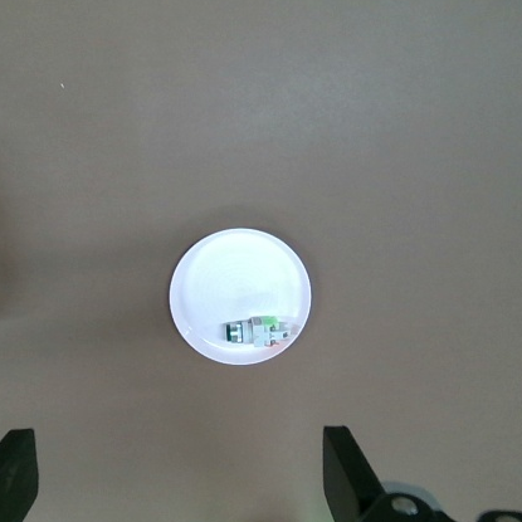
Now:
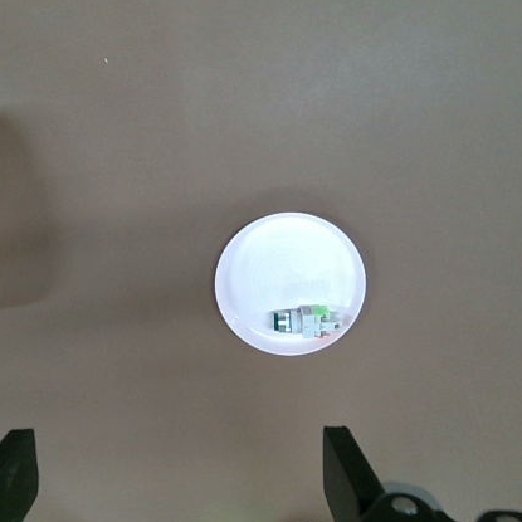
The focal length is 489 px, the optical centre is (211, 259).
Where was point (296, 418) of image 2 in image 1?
[250, 425]
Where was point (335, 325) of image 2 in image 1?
[283, 334]
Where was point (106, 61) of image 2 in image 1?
[62, 86]
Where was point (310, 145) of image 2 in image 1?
[256, 165]
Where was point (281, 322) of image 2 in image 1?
[233, 333]
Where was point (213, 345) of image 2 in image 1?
[169, 357]
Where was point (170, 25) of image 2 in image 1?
[123, 54]
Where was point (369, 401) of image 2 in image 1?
[318, 407]
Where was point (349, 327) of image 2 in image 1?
[297, 336]
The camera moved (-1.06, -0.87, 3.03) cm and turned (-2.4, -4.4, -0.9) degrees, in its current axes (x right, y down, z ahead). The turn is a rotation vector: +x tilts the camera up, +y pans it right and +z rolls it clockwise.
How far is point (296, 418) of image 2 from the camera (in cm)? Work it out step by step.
Match in image 1: (250, 425)
Lens distortion: small
Without the rotation = (250, 425) rotated by (2.4, 4.4, 0.9) degrees = (285, 405)
Shift in y = 405 − 418 = -13 px
Pixels from centre = 405 − 259 = 146 px
Depth = (focal length × move down − pixels from centre × move ahead) / shift = (489 × (-0.87) − 146 × 3.03) / (-13) = (-425.43 − 442.38) / (-13) = -867.81 / (-13) = 66.8 cm
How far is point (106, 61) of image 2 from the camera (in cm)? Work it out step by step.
Match in image 1: (62, 86)
Lens distortion: small
Without the rotation = (62, 86) rotated by (2.4, 4.4, 0.9) degrees = (103, 64)
Shift in x = 103 − 106 = -3 px, too small to triangulate
Depth by eye ≈ 57.6 cm
